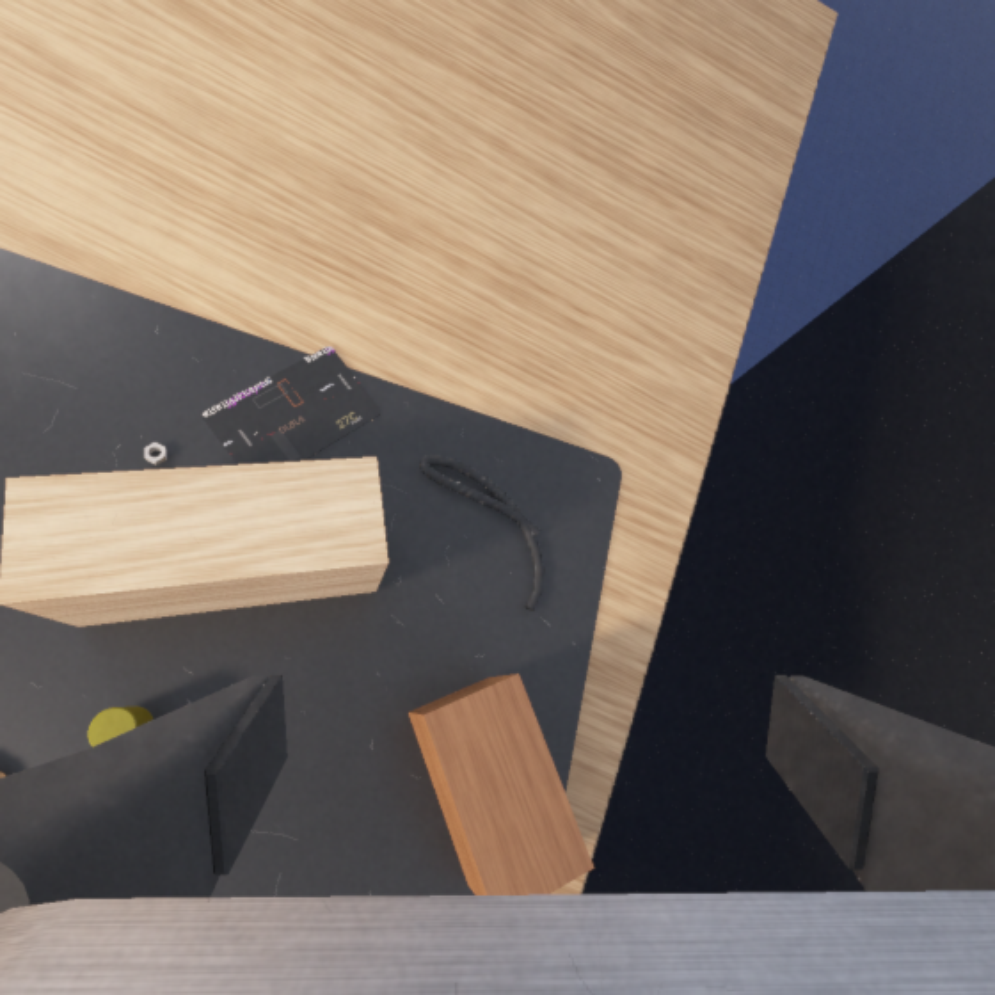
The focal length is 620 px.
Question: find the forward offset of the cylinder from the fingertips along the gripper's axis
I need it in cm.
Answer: Projected onto the approach axis, the distance from the fingertips to the cylinder comes to 13.7 centimetres.

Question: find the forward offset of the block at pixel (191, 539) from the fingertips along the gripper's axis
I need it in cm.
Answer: Projected onto the approach axis, the distance from the fingertips to the block at pixel (191, 539) comes to 13.6 centimetres.

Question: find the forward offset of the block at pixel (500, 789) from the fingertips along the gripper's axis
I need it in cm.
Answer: Projected onto the approach axis, the distance from the fingertips to the block at pixel (500, 789) comes to 13.0 centimetres.

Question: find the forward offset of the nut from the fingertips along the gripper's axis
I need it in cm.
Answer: Projected onto the approach axis, the distance from the fingertips to the nut comes to 22.5 centimetres.

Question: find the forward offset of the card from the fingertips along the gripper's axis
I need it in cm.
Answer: Projected onto the approach axis, the distance from the fingertips to the card comes to 25.5 centimetres.

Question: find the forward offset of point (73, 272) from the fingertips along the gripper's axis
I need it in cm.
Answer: Projected onto the approach axis, the distance from the fingertips to point (73, 272) comes to 26.8 centimetres.

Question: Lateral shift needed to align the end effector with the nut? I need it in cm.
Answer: To line the gripper up with the nut, it needs to move 18.6 centimetres left.

